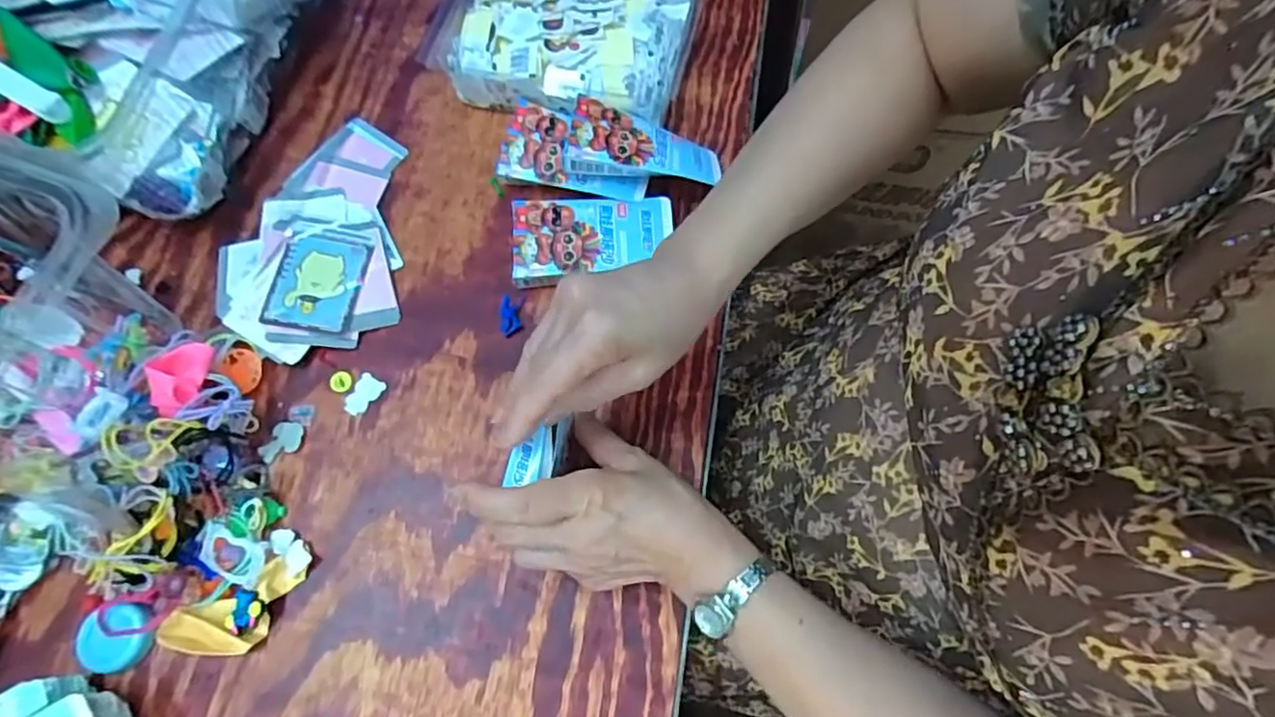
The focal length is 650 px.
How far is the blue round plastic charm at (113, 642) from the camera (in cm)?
41.4
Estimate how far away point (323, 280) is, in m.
0.495
